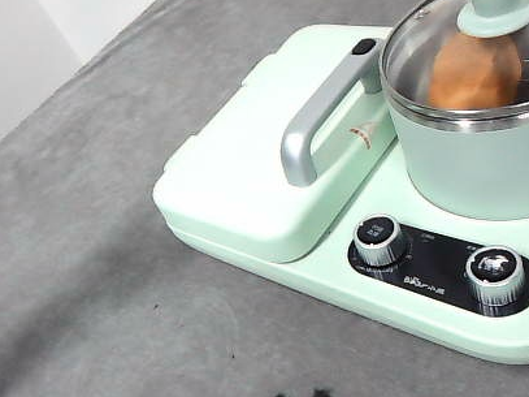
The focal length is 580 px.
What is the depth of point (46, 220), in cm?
69.3
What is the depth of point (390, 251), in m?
0.401
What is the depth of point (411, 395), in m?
0.403
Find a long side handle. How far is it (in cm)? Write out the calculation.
Position in the image: (359, 65)
Edges: (285, 175), (378, 45)
Span in pixels = √((378 - 285)² + (175 - 45)²) = 160 px
Real span ≈ 12.7 cm
Distance = focal length · real span / span in pixels = 580 · 12.7 / 160 = 46.0 cm
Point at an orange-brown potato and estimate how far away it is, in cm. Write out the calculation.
Position in the image: (477, 72)
Edges: (433, 69), (520, 74)
Span in pixels = √((520 - 433)² + (74 - 69)²) = 87 px
Real span ≈ 5.6 cm
Distance = focal length · real span / span in pixels = 580 · 5.6 / 87 = 37.3 cm
